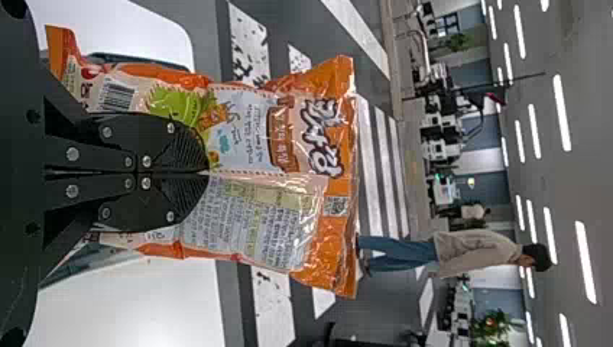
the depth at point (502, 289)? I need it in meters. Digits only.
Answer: 12.72
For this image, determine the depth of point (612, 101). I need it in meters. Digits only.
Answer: 3.46
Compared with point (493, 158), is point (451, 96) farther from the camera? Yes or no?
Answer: No
